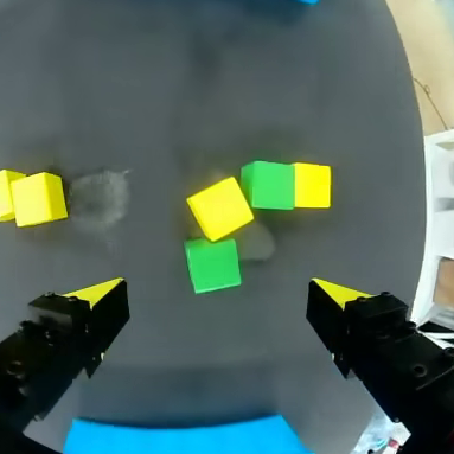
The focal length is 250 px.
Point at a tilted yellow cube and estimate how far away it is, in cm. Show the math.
Position in the image: (221, 208)
Edge pixels: (197, 221), (244, 197)
Size in the image = √((244 − 197)² + (221 − 197)²) = 53 px
Real size ≈ 3.2 cm
Distance = focal length × real size / size in the image = 250 × 3.2 / 53 = 15.1 cm
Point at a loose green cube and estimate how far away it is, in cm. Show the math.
Position in the image: (213, 264)
Edge pixels: (188, 267), (239, 261)
Size in the image = √((239 − 188)² + (267 − 261)²) = 51 px
Real size ≈ 3.0 cm
Distance = focal length × real size / size in the image = 250 × 3.0 / 51 = 14.7 cm
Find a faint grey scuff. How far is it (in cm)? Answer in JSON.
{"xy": [101, 198], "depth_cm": 15.9}
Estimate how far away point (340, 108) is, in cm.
20.3
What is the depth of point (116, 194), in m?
0.16
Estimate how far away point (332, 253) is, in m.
0.19
